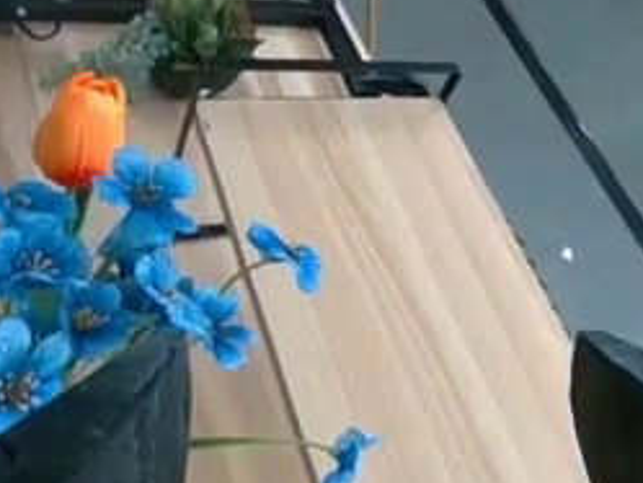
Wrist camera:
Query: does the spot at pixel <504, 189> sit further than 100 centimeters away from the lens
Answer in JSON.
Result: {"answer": true}
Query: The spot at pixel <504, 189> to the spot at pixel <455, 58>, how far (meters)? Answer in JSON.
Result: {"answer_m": 0.504}
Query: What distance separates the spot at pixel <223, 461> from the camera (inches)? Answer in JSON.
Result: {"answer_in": 22.6}
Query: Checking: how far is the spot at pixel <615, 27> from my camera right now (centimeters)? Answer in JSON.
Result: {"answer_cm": 287.5}
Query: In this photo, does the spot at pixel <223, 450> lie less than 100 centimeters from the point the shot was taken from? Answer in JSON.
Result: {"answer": true}
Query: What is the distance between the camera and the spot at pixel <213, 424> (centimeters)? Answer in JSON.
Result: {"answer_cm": 58.8}
